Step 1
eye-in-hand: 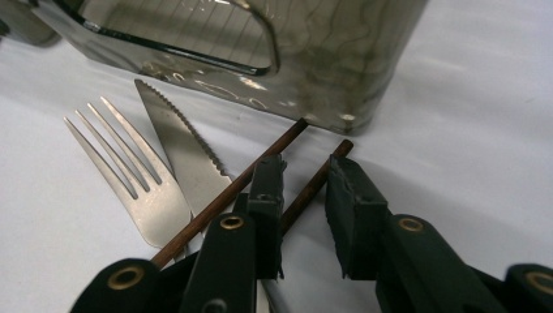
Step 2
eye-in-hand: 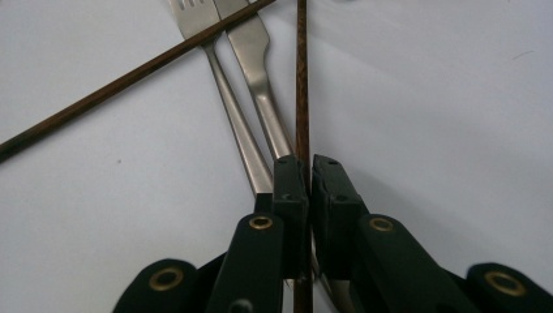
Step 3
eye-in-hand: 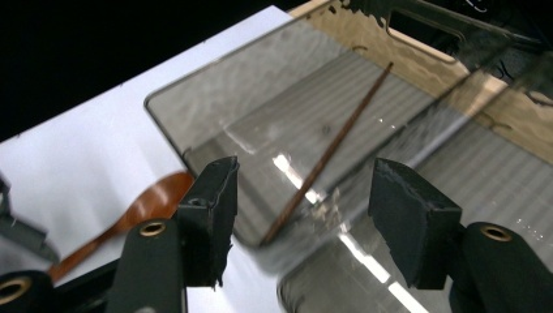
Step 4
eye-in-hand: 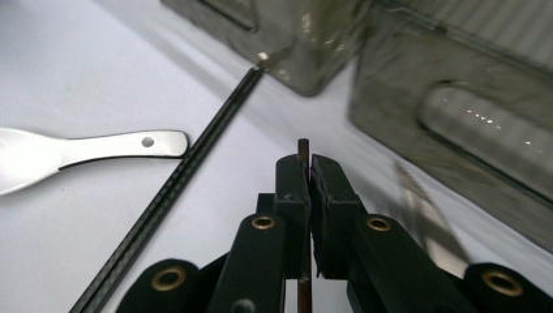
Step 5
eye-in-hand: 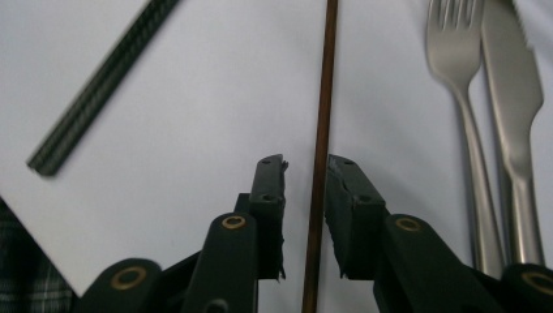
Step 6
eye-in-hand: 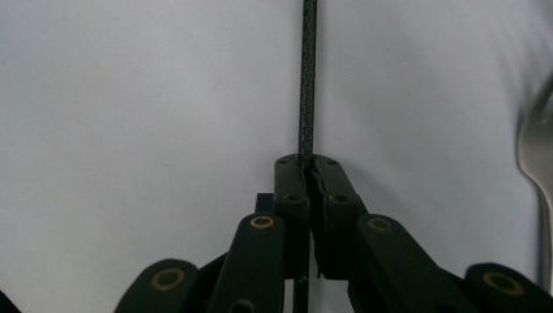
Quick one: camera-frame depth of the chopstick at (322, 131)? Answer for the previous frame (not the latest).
130 mm
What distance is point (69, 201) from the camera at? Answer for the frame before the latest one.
139 mm
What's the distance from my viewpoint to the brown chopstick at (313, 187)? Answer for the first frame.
105 mm
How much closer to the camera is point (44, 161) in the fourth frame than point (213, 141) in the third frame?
140 mm
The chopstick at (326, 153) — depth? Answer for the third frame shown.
268 mm
